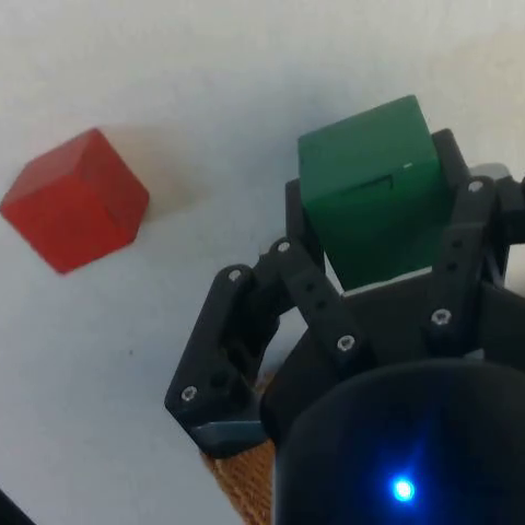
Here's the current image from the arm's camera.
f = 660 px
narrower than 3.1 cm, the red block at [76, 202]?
No

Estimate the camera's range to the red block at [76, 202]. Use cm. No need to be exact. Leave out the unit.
33

